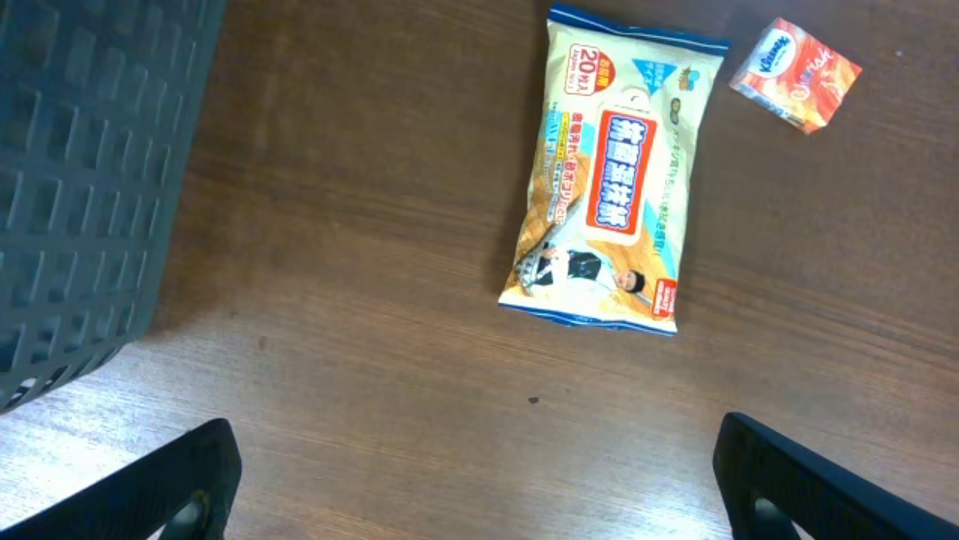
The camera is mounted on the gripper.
For a narrow frame that holds only half the photo, left or right, which half should go in so the part of the dark basket @ (x=92, y=179) is excluded?
[A] left
[B] right

[B]

Stitching this image onto the left end of a panorama, would the small orange packet @ (x=794, y=74) sit nearer the stitch line than the far edge?
[A] yes
[B] no

[A]

Listing them right to left as the camera sees them, which should I name first, the small orange packet @ (x=794, y=74) or the flat yellow pack @ (x=606, y=195)?
[A] the flat yellow pack
[B] the small orange packet

[B]

Would the small orange packet @ (x=794, y=74) have a smaller row number than the flat yellow pack @ (x=606, y=195) in an image array where row 0 is the top?
[A] no
[B] yes

[B]

Suppose the arm on whichever side of the frame is closer handles the dark basket @ (x=92, y=179). Is that the left-side arm?
[A] yes
[B] no

[A]

